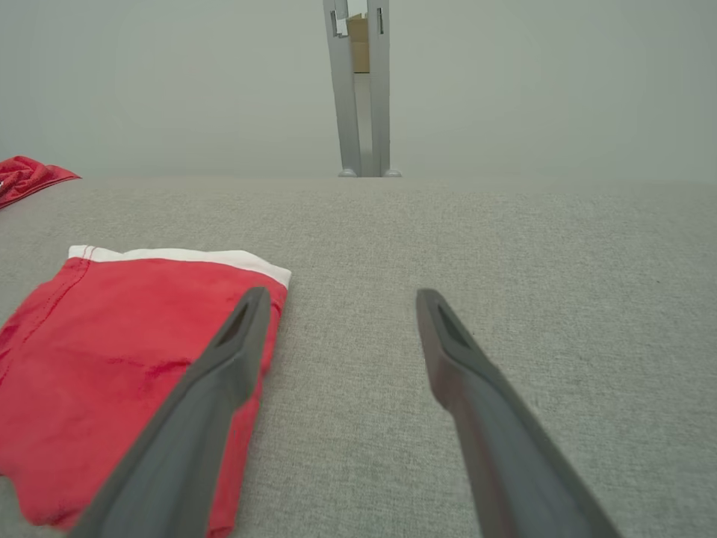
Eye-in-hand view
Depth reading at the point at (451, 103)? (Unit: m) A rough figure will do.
0.63 metres

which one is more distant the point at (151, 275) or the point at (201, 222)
The point at (201, 222)

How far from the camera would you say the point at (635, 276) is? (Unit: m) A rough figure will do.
0.27 metres

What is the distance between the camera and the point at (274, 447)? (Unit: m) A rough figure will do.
0.19 metres

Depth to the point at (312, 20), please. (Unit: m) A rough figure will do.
0.58 metres

